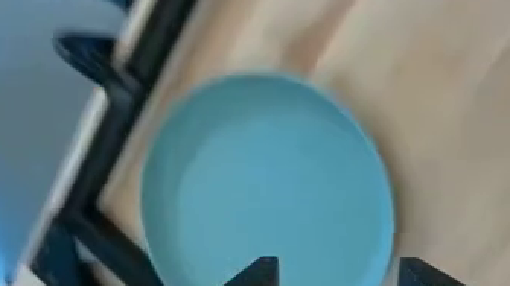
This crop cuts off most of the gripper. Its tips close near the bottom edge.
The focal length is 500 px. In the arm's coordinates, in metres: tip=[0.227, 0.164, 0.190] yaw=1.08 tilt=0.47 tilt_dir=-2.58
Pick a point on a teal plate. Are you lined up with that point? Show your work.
Teal plate: pixel (264, 203)
Where the gripper would land: (457, 188)
Gap right in the picture ~ -0.128 m
Gap up in the picture ~ -0.015 m
Picture right, in the arm's axes = (cos(yaw), sin(yaw)) = (cos(1.08), sin(1.08)) = (0.471, 0.882)
Picture up, in the arm's axes = (-sin(yaw), cos(yaw)) = (-0.882, 0.471)
Move = gap right * picture right + gap up * picture up = -0.128 * (0.471, 0.882) + (-0.015) * (-0.882, 0.471) = (-0.047, -0.120) m
Goal = tip + move = (0.227, 0.164) + (-0.047, -0.120) = (0.180, 0.044) m
Length of the move = sqrt((-0.047)**2 + (-0.120)**2) = 0.129 m
Lined up (within 0.02 m)? 0.129 >= 0.02, so no
